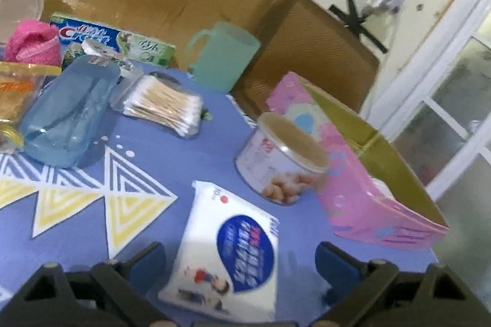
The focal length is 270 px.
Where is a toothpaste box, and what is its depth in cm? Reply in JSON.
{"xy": [109, 37], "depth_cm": 30.3}
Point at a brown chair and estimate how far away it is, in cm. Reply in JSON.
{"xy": [315, 51], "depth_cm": 48.9}
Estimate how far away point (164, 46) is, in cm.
35.5
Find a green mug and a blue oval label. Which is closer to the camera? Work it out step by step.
Green mug: at (223, 54), depth ≈ 38.0 cm
Blue oval label: at (230, 253), depth ≈ 16.8 cm
Depths: 16.8 < 38.0
Closer to the camera: blue oval label
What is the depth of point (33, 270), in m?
0.099
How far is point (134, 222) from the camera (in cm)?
15.9
